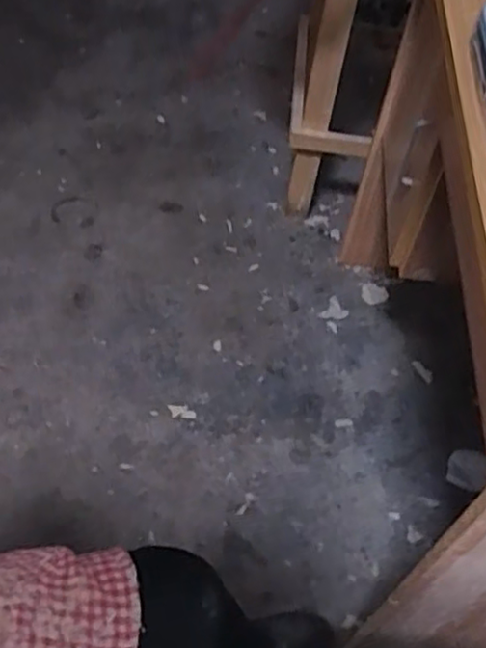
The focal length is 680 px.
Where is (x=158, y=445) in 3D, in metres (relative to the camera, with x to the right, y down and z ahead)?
(-0.136, 0.196, 1.112)

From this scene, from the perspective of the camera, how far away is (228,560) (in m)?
1.014

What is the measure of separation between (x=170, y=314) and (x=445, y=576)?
0.771 meters

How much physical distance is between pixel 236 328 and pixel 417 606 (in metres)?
0.663

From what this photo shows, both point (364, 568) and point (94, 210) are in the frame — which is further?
point (94, 210)

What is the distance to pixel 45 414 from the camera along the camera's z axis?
1127 mm

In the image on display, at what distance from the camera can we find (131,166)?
151.0 cm

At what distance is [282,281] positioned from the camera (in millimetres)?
1301

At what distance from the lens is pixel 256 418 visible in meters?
1.150

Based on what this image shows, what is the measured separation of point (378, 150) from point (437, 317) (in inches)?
13.30

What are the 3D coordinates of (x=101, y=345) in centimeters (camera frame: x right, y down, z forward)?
(-25.1, 3.8, 122.3)

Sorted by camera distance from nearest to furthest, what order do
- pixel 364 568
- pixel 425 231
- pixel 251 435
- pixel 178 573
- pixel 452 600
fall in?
pixel 178 573 < pixel 452 600 < pixel 425 231 < pixel 364 568 < pixel 251 435

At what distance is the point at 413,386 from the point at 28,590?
842 mm

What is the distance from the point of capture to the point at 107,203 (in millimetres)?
1412

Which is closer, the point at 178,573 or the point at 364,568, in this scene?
the point at 178,573

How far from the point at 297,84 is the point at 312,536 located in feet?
2.580

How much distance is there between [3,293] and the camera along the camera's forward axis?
128.3cm

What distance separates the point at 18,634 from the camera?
465 millimetres

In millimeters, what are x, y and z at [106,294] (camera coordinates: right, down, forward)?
(-254, -55, 1278)

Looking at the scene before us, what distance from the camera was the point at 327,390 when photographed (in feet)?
3.889

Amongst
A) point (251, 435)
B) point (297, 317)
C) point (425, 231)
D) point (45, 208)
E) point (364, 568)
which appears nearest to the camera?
point (425, 231)

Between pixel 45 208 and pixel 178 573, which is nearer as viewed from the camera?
pixel 178 573

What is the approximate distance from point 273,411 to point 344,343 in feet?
0.624
